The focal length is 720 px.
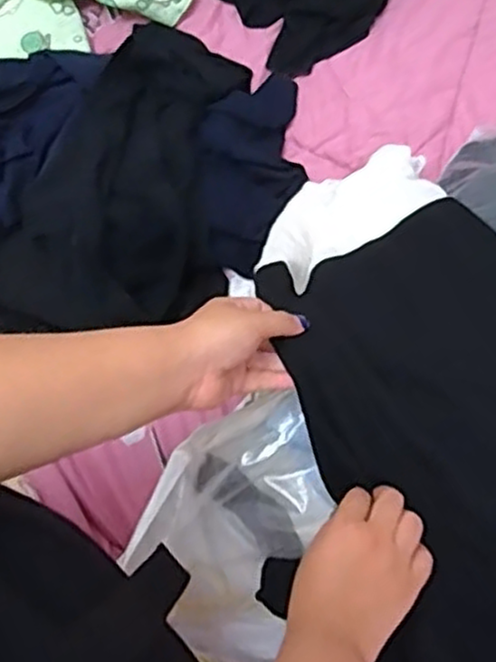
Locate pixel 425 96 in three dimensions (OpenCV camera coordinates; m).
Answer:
(0.210, -0.276, 0.807)

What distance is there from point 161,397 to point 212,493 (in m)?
0.202

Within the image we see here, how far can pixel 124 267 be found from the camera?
69.3 cm

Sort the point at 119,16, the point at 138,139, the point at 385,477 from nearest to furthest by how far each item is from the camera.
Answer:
1. the point at 385,477
2. the point at 138,139
3. the point at 119,16

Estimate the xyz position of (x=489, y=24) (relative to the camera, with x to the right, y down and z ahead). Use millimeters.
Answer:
(297, -375, 824)

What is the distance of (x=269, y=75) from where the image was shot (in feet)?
2.671

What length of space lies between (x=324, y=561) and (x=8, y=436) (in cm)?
22.6

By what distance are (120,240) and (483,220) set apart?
34.7cm

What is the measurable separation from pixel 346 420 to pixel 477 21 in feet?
1.861

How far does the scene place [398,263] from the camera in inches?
25.91

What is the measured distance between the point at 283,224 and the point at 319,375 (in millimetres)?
215

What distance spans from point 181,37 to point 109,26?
9.2cm

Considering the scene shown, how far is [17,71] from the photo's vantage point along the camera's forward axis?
0.729m

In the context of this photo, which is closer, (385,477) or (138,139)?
(385,477)

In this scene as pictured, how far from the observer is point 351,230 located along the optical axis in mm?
669

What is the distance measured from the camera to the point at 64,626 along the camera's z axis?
1.150ft

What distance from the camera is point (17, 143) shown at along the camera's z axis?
727 mm

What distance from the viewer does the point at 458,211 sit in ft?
2.193

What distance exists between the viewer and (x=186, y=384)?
0.470 meters

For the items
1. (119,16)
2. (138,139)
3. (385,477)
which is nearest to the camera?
(385,477)

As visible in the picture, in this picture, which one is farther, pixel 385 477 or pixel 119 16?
pixel 119 16

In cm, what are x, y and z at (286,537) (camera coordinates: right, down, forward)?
(3.5, 16.7, 62.6)
